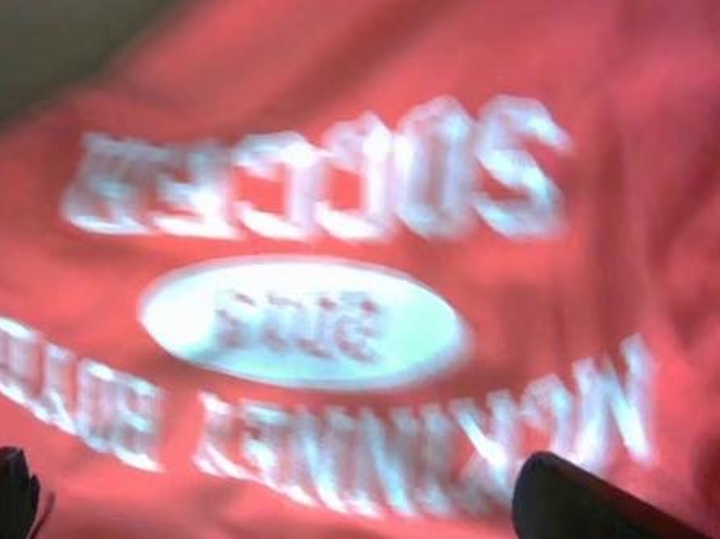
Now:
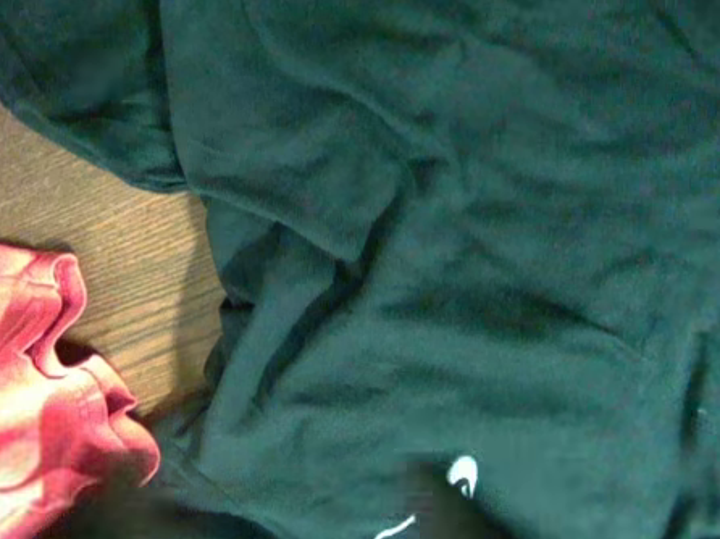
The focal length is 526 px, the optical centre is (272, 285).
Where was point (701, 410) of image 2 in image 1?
out of view
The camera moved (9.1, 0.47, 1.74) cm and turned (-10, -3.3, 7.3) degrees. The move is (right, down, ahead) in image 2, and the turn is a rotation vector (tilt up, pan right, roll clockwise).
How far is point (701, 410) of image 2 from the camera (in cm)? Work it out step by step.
Match in image 1: out of view, so can't triangulate
Depth by eye ~ 22.3 cm
